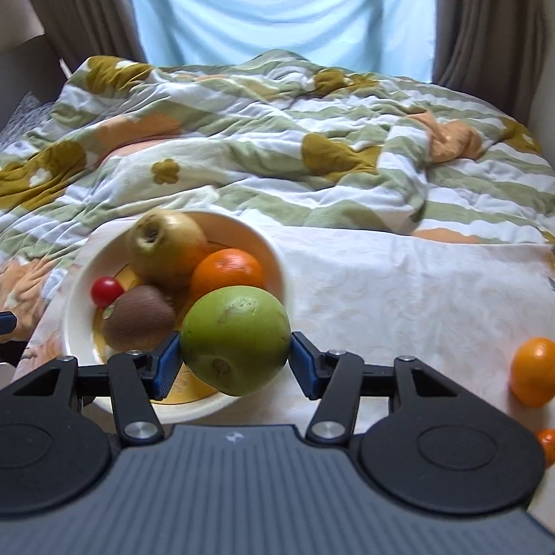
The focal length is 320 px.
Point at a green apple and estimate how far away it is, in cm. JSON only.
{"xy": [235, 336], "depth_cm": 11.8}
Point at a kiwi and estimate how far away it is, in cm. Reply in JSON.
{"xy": [140, 319], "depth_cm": 22.5}
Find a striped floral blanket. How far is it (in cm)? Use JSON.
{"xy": [277, 137], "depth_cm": 65.1}
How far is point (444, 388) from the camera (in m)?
0.067
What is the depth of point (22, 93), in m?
1.000
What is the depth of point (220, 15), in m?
1.063
